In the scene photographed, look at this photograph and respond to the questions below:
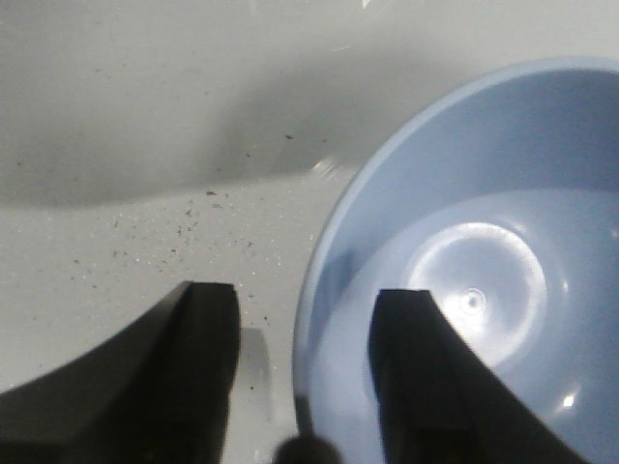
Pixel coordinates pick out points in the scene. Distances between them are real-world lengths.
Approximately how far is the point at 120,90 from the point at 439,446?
13.5 centimetres

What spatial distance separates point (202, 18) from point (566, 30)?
12.9 centimetres

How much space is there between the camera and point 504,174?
5.98 inches

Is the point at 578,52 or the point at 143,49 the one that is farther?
the point at 578,52

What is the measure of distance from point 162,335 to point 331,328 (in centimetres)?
6.5

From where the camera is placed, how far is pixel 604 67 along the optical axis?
0.363 ft

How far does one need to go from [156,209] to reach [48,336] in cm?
5.1

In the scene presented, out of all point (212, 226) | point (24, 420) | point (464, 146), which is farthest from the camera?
point (212, 226)

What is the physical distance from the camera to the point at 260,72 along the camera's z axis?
15.8cm

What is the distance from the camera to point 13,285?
0.148 metres

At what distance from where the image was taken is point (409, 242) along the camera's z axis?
0.526 ft

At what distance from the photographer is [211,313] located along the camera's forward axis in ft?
0.328

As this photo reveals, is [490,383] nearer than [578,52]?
Yes

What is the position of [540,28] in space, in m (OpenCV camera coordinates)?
(0.082, -0.065, 0.171)

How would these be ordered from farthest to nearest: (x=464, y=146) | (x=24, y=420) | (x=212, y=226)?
1. (x=212, y=226)
2. (x=464, y=146)
3. (x=24, y=420)

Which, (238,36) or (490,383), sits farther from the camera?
(238,36)

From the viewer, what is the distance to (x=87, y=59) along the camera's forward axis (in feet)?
0.494

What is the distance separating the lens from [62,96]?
0.150 m

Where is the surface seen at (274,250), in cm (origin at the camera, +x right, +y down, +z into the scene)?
(-1.2, 1.4, 15.9)

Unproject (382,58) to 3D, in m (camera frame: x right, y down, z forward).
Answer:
(0.025, -0.052, 0.163)

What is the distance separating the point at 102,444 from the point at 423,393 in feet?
0.162

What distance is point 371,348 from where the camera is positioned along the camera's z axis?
0.110 metres

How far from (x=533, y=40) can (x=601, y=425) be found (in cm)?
13.1
